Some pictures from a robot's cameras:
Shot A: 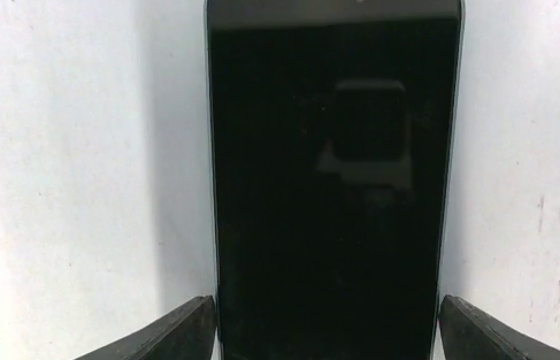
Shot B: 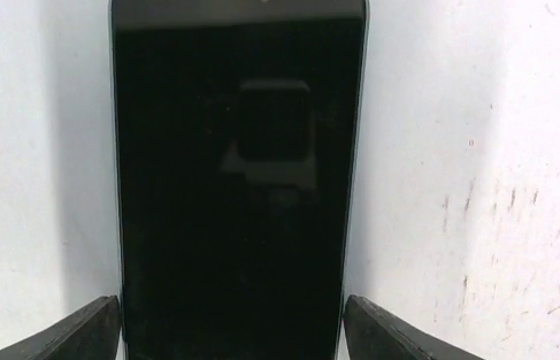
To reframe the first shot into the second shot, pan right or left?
right

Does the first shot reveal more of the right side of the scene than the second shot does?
no

